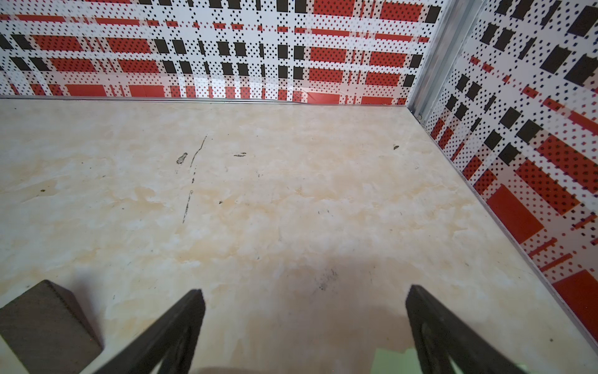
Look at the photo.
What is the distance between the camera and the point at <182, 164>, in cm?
Its depth is about 27.3 centimetres.

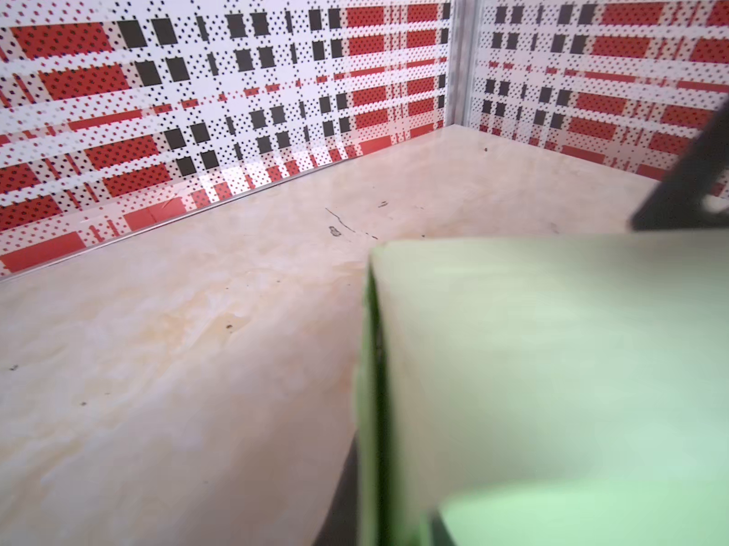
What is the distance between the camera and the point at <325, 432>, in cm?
Its depth is about 18.5 centimetres.

